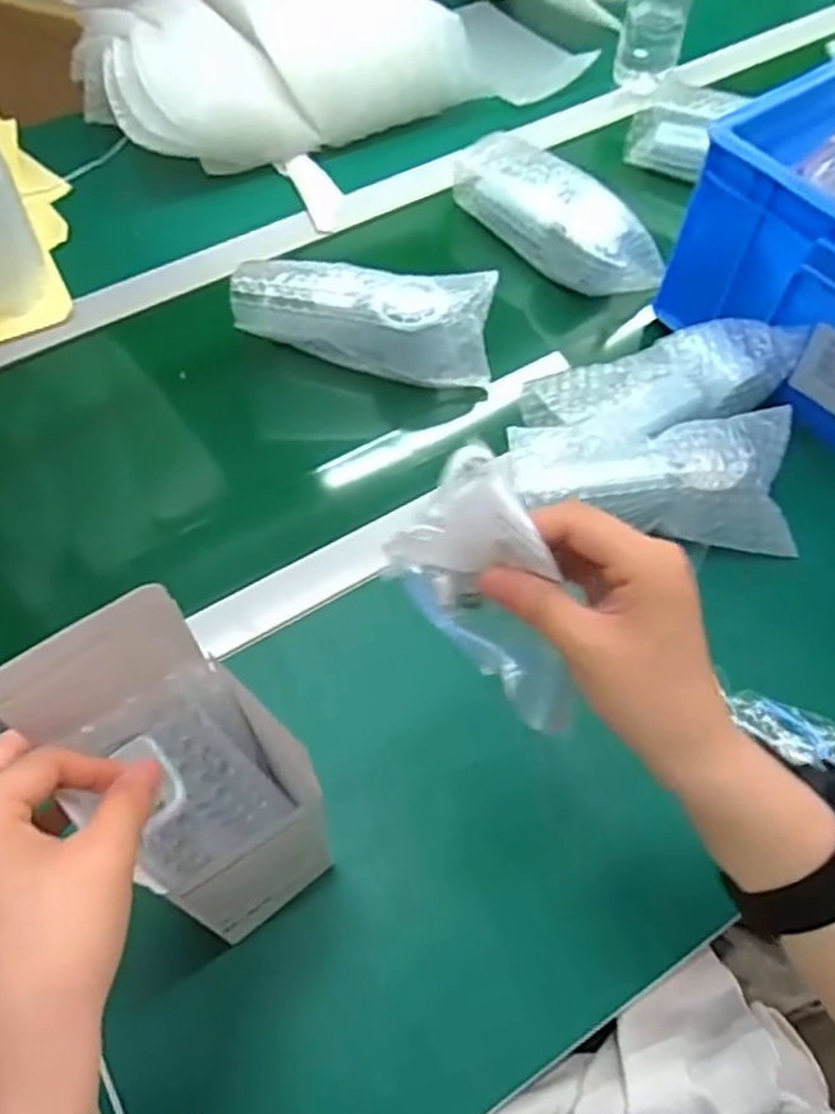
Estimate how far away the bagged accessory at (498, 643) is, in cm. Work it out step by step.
Opposite edges: (443, 471), (566, 726)
Physical size ≈ 10.7 cm
Size in the image = √((566 − 443)² + (726 − 471)²) = 283 px
Focal length ≈ 770 px
Distance = focal length × physical size ÷ size in the image = 770 × 10.7 ÷ 283 = 29.1 cm
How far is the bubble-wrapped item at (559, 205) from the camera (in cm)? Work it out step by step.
Opposite edges: (472, 145), (648, 290)
Physical size ≈ 20.7 cm
Size in the image = √((648 − 472)² + (290 − 145)²) = 228 px
Distance = focal length × physical size ÷ size in the image = 770 × 20.7 ÷ 228 = 69.9 cm
